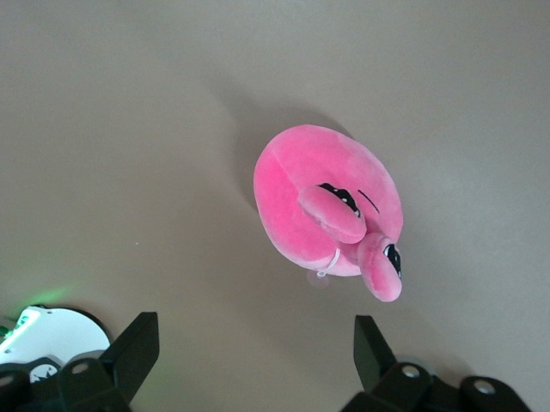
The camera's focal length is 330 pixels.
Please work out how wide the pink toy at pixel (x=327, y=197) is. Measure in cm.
Something like 17.4 cm.
